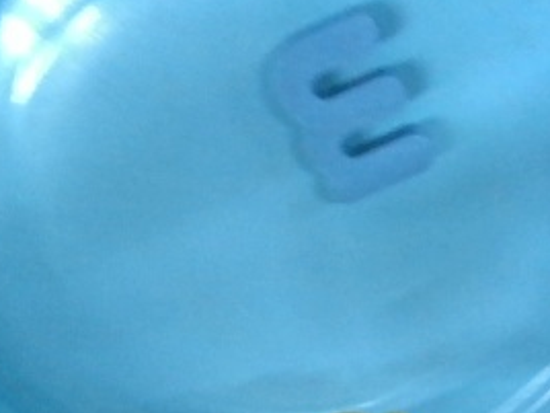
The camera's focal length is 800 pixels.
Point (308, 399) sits 19.2 cm from the camera.
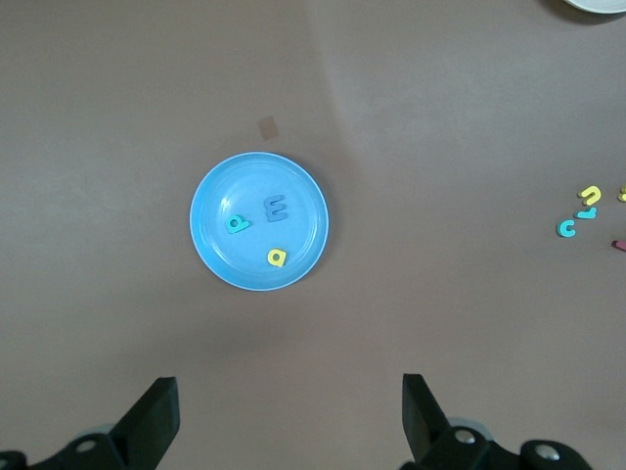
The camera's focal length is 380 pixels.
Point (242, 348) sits 59.0 cm from the camera.
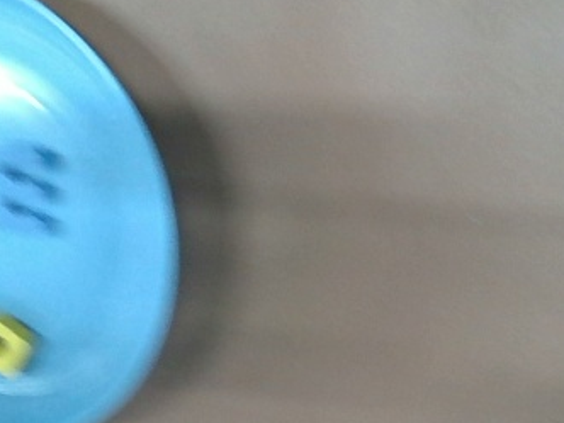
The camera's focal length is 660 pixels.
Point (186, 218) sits 26.1 cm from the camera.
